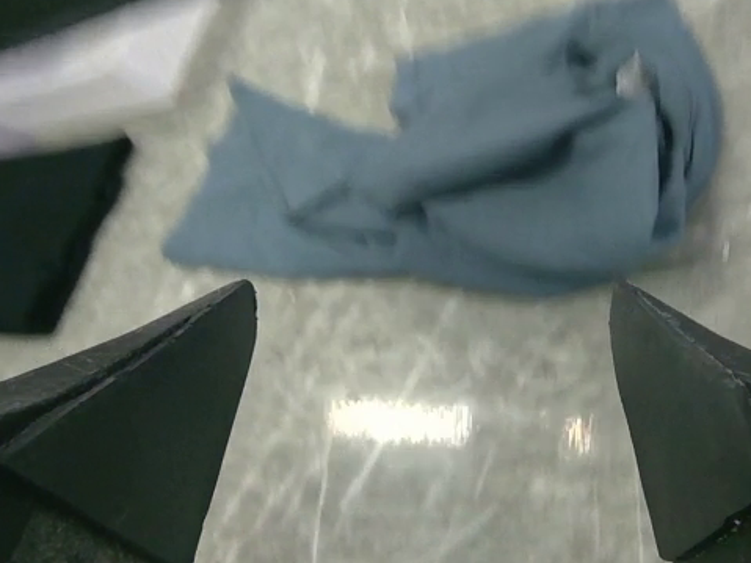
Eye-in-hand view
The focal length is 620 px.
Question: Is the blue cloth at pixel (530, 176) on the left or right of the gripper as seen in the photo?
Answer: Should be right.

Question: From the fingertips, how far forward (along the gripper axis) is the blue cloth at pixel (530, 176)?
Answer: That'd be 20.6 cm.

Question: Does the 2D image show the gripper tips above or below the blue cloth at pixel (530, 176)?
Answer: The gripper tips appear below the blue cloth at pixel (530, 176) in the 2D image.

